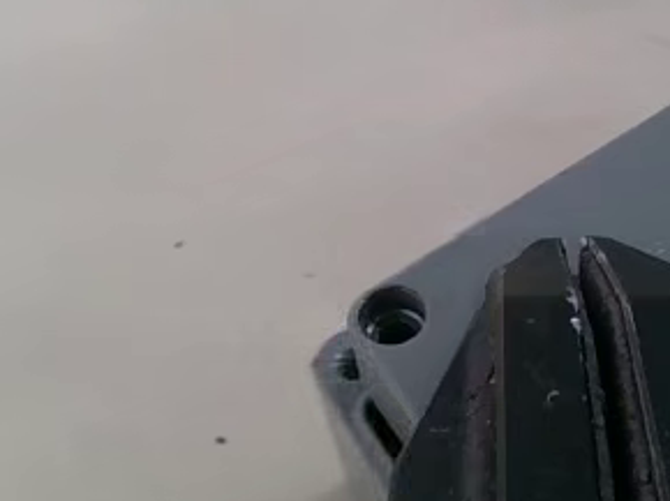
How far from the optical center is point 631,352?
72 mm

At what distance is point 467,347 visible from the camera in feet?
0.27

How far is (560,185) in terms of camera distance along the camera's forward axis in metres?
0.11

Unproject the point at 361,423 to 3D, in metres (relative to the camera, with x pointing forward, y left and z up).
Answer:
(0.104, -0.003, -0.019)

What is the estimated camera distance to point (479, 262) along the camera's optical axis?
109mm

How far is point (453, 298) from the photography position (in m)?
0.11

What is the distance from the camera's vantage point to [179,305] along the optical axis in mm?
173

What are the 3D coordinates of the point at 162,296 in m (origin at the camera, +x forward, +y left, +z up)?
(0.175, 0.031, -0.008)

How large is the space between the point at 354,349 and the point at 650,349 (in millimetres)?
42

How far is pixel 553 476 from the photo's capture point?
6.2 centimetres

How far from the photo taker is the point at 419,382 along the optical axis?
0.10 m

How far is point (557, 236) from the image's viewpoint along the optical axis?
109mm

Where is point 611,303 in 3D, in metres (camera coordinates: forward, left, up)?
(0.082, -0.026, -0.005)
